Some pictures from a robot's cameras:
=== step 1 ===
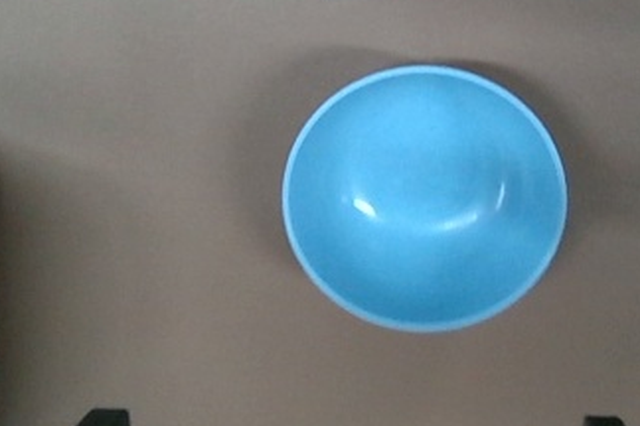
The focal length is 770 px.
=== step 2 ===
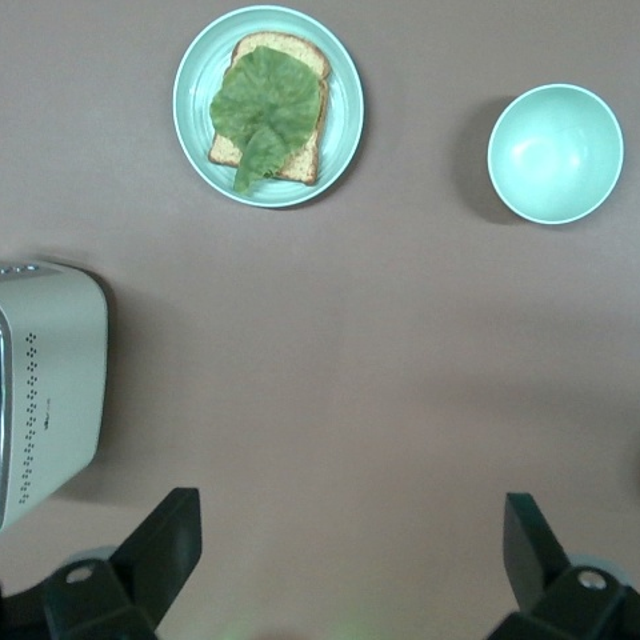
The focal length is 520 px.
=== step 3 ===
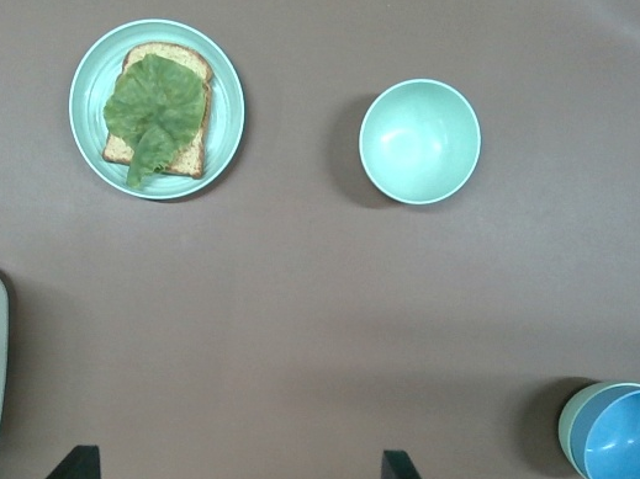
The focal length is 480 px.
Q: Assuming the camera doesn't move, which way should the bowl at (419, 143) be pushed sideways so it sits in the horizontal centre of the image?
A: Left
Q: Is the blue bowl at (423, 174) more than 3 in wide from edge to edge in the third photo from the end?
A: Yes
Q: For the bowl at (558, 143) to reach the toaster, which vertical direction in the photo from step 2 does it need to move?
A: Down
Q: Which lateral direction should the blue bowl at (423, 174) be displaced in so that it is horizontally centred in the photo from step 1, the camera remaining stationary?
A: Left
